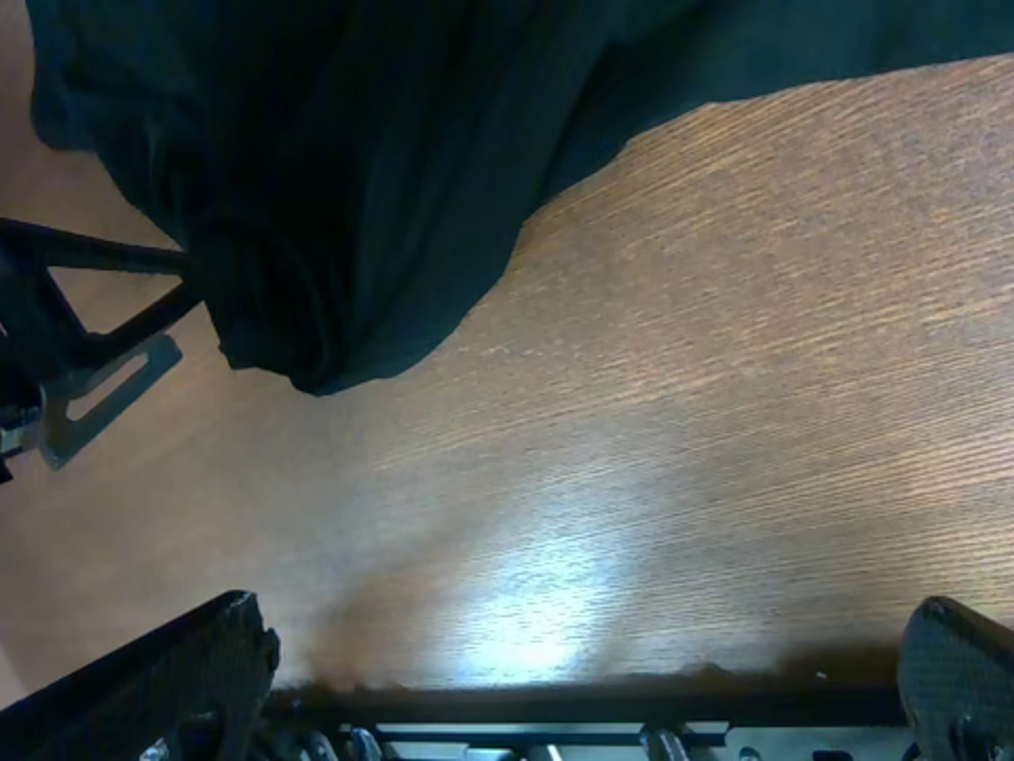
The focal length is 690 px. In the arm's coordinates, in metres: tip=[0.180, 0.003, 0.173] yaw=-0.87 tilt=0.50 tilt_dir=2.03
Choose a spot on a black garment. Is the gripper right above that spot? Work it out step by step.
Black garment: pixel (341, 138)
Spot straight below the gripper: (825, 336)
Error right in the image: about -0.218 m
Error up in the image: about 0.070 m
Image right, in the arm's axes = (cos(yaw), sin(yaw)) = (cos(-0.87), sin(-0.87)) = (0.645, -0.764)
Image up, in the arm's axes = (-sin(yaw), cos(yaw)) = (0.764, 0.645)
Move = error right * image right + error up * image up = -0.218 * (0.645, -0.764) + 0.070 * (0.764, 0.645) = (-0.087, 0.212) m
Target = tip + move = (0.180, 0.003) + (-0.087, 0.212) = (0.093, 0.215) m
Length of the move = sqrt((-0.087)^2 + 0.212^2) = 0.229 m
Lined up (within 0.02 m)? 0.229 >= 0.02, so no
